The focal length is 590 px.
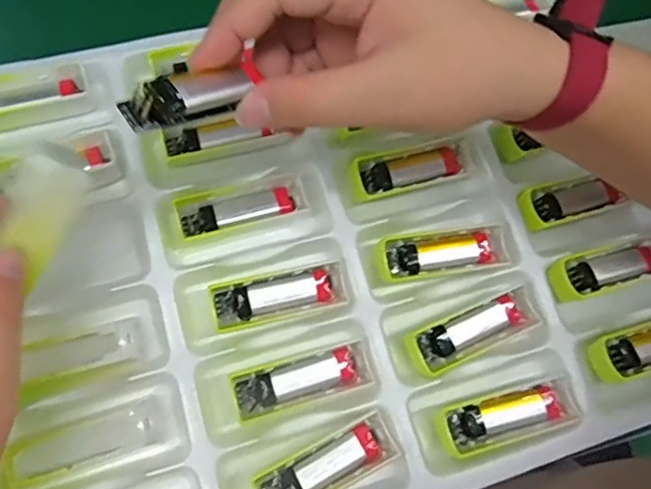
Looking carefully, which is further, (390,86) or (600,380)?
(600,380)

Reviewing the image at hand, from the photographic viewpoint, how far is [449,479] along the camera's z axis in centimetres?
34.3

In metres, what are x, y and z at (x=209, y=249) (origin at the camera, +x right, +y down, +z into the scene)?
(-0.072, 0.003, 0.363)

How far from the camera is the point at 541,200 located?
0.40 m

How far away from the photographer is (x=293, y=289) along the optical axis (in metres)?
0.35

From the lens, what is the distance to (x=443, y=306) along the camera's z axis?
0.38 metres

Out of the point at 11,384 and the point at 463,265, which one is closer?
the point at 11,384

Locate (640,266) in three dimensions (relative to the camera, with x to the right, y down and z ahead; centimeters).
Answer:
(20.1, 1.3, 39.8)

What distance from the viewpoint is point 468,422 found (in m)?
0.36

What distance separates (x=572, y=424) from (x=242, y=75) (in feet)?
0.91

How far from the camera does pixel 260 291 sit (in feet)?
1.14

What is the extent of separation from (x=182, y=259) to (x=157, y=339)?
1.91 inches

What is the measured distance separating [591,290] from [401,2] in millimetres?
249

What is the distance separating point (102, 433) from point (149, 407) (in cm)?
2.8

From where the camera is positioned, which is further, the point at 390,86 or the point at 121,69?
the point at 121,69

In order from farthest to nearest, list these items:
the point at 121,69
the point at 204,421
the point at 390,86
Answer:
the point at 121,69
the point at 204,421
the point at 390,86

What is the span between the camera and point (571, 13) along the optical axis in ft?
0.85

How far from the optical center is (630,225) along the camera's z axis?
0.41m

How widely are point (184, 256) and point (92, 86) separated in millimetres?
126

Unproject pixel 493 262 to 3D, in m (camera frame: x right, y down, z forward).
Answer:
(0.104, 0.010, 0.381)

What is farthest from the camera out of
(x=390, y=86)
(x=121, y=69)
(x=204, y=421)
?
(x=121, y=69)

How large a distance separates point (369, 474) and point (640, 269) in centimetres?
21.7

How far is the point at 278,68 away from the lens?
26.1cm
